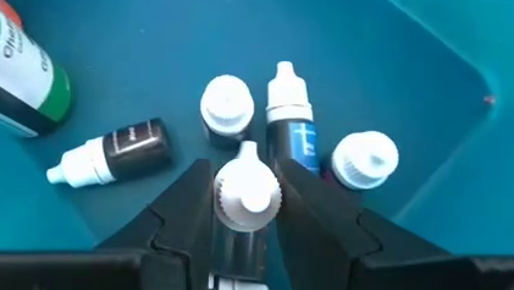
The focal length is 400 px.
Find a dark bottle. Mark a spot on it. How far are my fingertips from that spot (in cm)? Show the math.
Where the fingertips would meet: at (248, 178), depth ≈ 11.0 cm
Dark bottle: at (126, 154), depth ≈ 14.7 cm
Ahead = object depth − fingertip depth = 14.7 − 11.0 = 3.7 cm
Right of the fingertips ≈ -4.2 cm
Down from the fingertips ≈ -0.2 cm
Distance = √(ahead² + right² + down²) = √(3.7² + (-4.2)² + (-0.2)²) = 5.6 cm
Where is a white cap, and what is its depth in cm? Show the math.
Position in the image: (364, 158)
Edges: (341, 182), (387, 136)
Size in pixels = √((387 − 341)² + (182 − 136)²) = 65 px
Real size ≈ 2.1 cm
Distance from the camera = focal length × real size ÷ size in pixels = 400 × 2.1 ÷ 65 = 12.9 cm
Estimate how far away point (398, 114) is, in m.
0.166
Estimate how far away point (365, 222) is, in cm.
6.9
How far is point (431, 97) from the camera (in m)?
0.167
